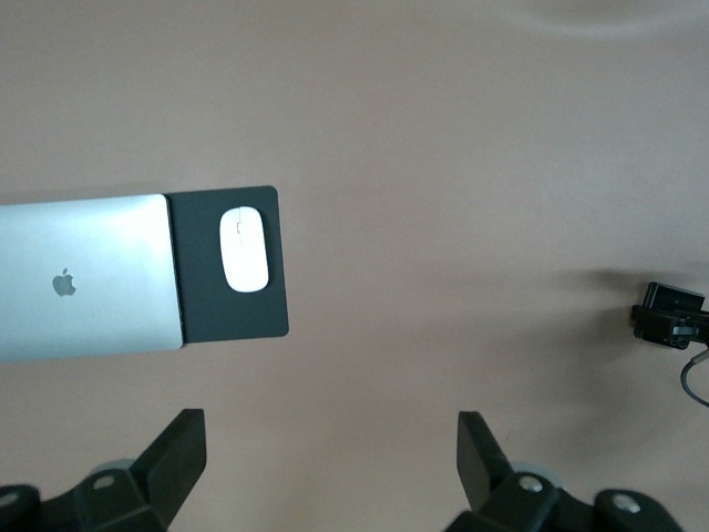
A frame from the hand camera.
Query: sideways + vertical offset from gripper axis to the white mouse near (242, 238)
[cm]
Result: Left: 14.6 centimetres; up: 6.9 centimetres
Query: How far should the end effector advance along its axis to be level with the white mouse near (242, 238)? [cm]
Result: 41.8 centimetres
